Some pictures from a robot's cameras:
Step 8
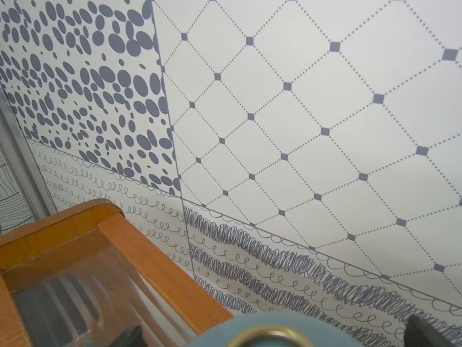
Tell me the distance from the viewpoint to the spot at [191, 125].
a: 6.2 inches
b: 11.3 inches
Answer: b: 11.3 inches
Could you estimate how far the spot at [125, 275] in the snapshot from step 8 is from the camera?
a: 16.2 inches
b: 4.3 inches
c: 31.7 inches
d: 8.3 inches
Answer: d: 8.3 inches
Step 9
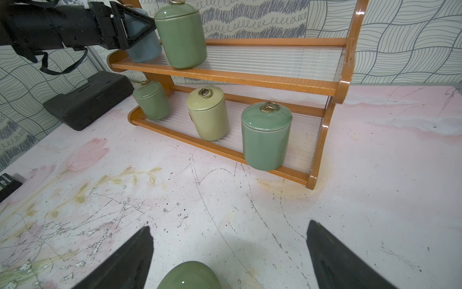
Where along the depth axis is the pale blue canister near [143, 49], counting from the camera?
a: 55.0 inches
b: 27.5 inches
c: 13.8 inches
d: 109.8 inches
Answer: c: 13.8 inches
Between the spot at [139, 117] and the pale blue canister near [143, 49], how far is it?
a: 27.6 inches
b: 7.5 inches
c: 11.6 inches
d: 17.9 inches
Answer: b: 7.5 inches
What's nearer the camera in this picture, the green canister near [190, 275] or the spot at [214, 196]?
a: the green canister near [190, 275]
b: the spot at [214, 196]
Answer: a: the green canister near [190, 275]
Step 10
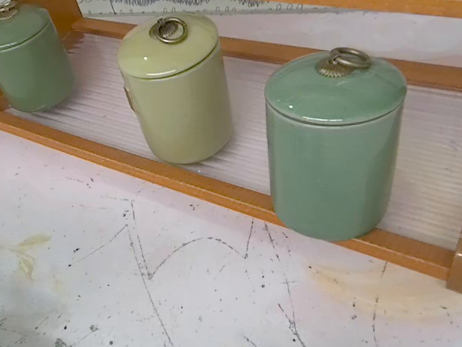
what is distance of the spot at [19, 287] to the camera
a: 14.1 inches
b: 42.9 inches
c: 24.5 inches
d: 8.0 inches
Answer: a: 14.1 inches
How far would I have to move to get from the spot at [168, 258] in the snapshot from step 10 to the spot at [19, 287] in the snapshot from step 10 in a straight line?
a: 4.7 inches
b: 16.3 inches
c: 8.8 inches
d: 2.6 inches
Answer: a: 4.7 inches
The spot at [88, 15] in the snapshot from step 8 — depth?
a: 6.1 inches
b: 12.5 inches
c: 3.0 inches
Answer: b: 12.5 inches
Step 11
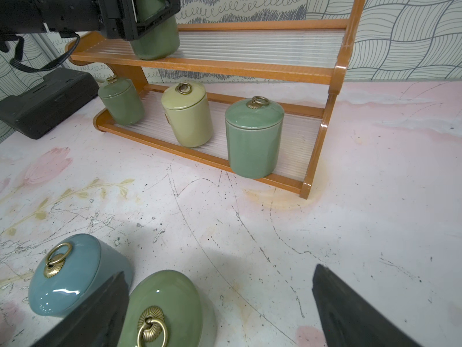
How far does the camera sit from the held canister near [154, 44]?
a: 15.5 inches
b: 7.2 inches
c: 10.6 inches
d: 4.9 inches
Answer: c: 10.6 inches
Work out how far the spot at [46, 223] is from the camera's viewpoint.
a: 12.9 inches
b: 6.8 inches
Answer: a: 12.9 inches
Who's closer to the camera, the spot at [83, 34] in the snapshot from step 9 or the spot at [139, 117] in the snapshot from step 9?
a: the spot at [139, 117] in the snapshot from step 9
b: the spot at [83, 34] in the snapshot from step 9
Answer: b: the spot at [83, 34] in the snapshot from step 9
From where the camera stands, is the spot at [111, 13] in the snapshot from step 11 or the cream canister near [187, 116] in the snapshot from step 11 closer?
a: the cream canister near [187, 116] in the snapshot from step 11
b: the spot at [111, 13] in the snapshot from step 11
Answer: b: the spot at [111, 13] in the snapshot from step 11
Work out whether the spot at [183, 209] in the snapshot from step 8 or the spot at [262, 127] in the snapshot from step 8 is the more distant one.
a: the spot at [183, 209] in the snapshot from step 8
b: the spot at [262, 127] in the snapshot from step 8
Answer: a: the spot at [183, 209] in the snapshot from step 8
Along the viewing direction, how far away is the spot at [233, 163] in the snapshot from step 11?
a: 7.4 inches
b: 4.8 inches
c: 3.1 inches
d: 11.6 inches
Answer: d: 11.6 inches
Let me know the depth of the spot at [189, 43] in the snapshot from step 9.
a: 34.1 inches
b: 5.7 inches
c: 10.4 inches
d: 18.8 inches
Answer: c: 10.4 inches
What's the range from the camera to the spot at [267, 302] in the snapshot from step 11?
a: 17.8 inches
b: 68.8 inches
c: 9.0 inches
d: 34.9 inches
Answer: c: 9.0 inches
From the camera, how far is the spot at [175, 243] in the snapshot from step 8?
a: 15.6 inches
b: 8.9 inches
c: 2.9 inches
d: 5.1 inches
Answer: a: 15.6 inches
